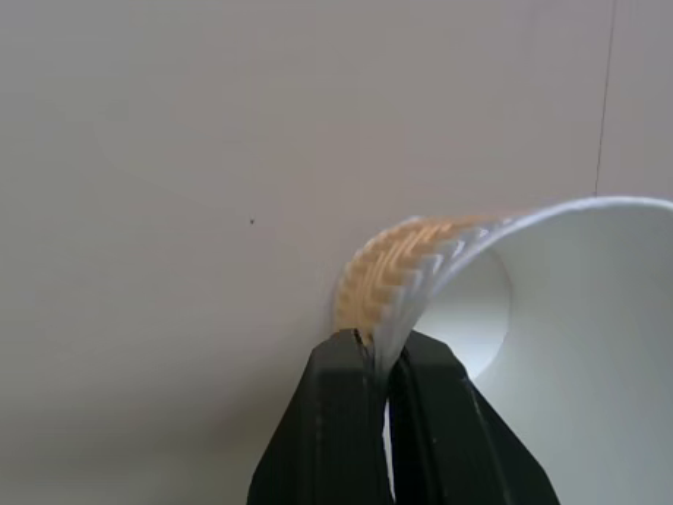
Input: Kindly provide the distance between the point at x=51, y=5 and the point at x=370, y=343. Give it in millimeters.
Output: 110 millimeters
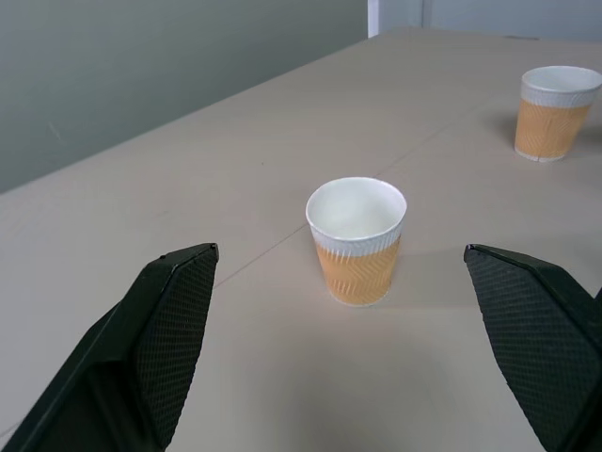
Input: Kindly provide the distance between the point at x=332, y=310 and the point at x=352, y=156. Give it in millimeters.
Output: 239 millimeters
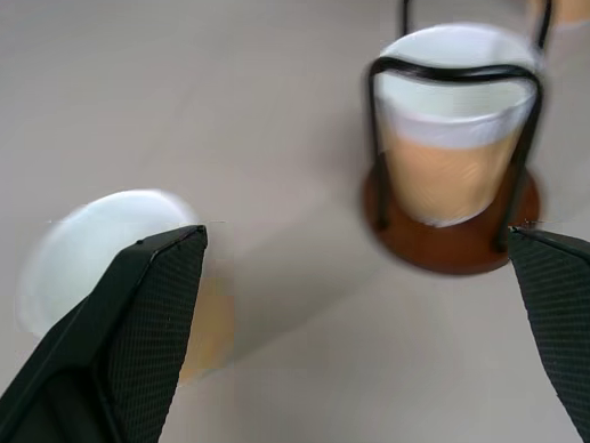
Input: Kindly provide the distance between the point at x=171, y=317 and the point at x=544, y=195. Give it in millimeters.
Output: 252 millimeters
